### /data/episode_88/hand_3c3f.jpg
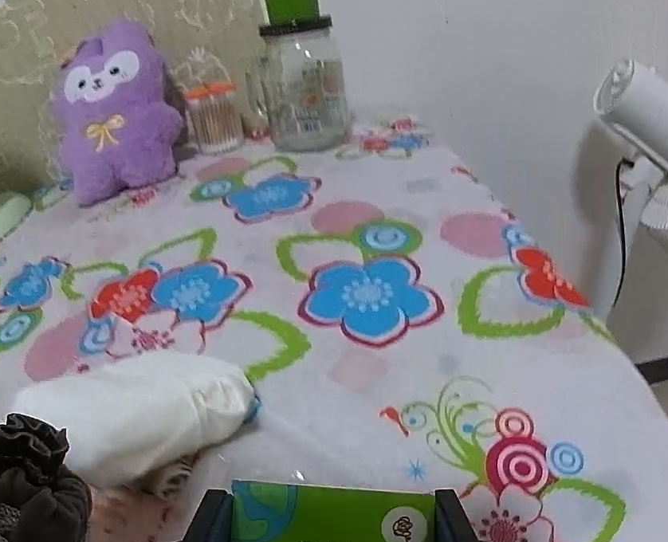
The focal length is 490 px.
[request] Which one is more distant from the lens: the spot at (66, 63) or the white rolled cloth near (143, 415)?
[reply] The spot at (66, 63)
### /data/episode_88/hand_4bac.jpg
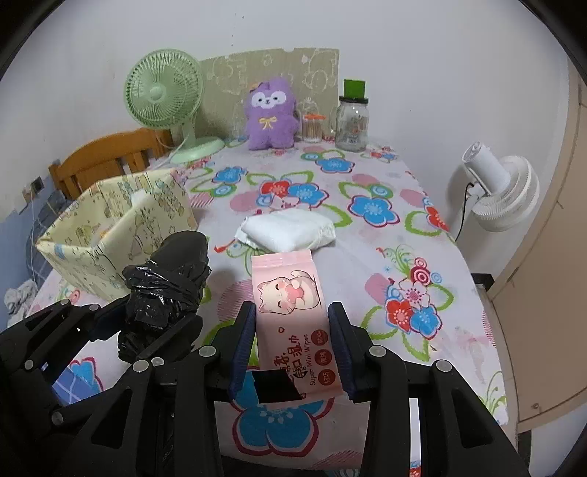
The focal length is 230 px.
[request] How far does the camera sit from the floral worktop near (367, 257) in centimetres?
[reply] About 25.8 centimeters
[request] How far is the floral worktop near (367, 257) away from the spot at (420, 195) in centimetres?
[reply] About 21.6 centimeters
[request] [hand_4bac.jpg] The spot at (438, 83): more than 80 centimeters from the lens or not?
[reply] No
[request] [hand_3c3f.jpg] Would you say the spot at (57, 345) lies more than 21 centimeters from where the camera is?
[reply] Yes
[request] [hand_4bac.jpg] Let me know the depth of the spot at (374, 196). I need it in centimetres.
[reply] About 35.8 centimeters
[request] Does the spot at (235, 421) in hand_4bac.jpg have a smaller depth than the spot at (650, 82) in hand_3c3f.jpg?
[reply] Yes
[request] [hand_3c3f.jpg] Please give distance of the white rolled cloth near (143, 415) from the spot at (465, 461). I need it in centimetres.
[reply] About 12.9 centimeters
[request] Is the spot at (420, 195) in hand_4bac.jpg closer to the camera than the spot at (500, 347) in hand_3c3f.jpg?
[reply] No
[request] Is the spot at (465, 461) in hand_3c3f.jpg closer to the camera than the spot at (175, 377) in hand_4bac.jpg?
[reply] No
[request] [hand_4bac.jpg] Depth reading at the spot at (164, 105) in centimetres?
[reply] About 37.9 centimeters
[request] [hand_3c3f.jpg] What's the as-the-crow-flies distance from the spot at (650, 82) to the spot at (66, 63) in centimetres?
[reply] About 68.1 centimeters
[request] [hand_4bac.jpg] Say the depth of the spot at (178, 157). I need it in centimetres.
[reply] About 52.9 centimeters
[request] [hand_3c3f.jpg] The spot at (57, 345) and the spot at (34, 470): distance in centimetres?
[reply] About 22.1 centimeters
